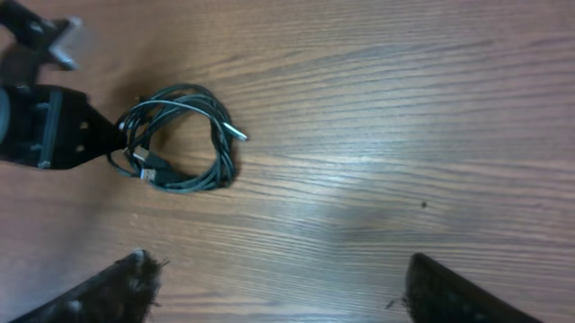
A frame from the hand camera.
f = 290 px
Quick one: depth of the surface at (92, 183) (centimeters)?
About 39 cm
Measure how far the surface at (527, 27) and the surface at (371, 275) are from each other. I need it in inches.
About 11 in
